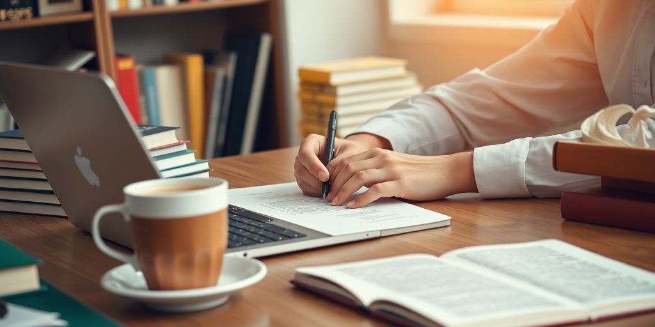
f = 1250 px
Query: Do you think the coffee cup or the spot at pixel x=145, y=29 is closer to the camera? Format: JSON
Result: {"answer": "coffee cup"}
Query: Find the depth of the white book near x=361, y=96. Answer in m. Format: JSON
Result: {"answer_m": 2.34}
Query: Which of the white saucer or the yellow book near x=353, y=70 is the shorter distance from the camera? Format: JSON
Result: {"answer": "white saucer"}
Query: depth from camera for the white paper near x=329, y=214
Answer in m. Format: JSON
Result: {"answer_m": 1.31}
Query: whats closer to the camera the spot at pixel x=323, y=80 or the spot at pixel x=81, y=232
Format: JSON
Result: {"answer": "spot at pixel x=81, y=232"}
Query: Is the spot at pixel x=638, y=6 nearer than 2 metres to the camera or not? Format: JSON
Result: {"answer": true}
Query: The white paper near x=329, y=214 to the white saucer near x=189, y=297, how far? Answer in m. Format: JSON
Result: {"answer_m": 0.25}
